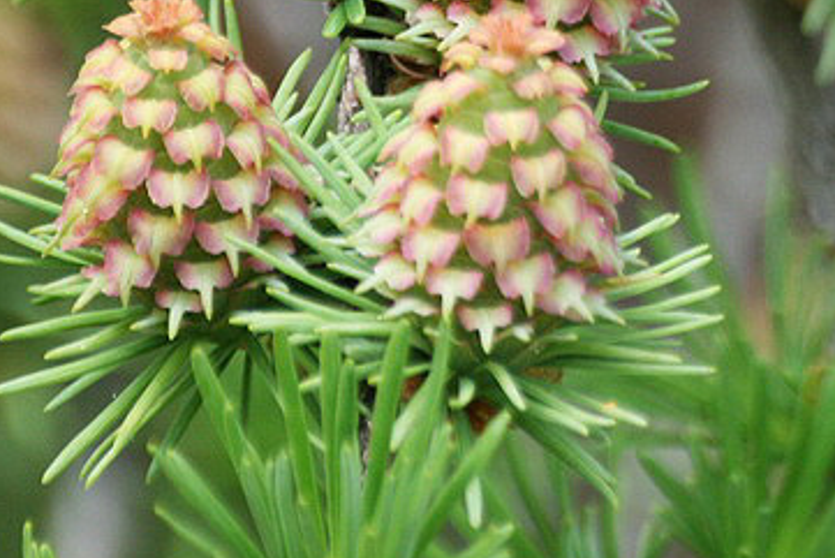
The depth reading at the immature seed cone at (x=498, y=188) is 18.7cm.
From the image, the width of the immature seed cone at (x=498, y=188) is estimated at 2.3cm.
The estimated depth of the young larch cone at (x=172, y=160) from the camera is 19.2cm.
